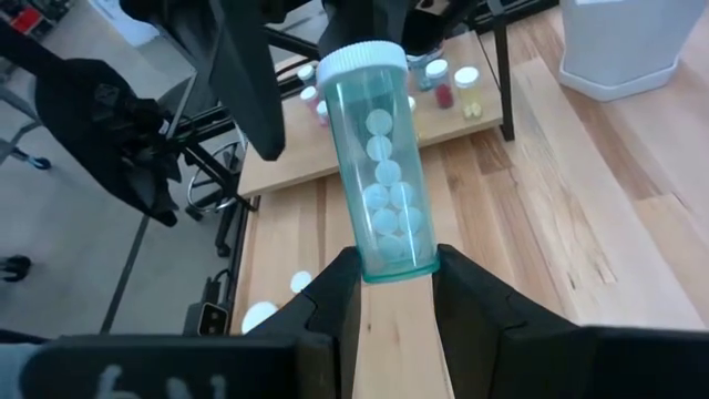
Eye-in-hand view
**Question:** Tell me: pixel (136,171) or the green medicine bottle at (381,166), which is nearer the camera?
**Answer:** green medicine bottle at (381,166)

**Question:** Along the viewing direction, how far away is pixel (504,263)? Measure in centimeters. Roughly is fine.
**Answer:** 39

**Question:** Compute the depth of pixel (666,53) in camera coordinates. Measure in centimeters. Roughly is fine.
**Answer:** 39

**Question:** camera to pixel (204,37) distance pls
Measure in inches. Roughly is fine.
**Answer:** 4

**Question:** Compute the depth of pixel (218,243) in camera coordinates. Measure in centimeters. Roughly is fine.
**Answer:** 169

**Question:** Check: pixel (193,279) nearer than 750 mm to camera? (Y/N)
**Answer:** N

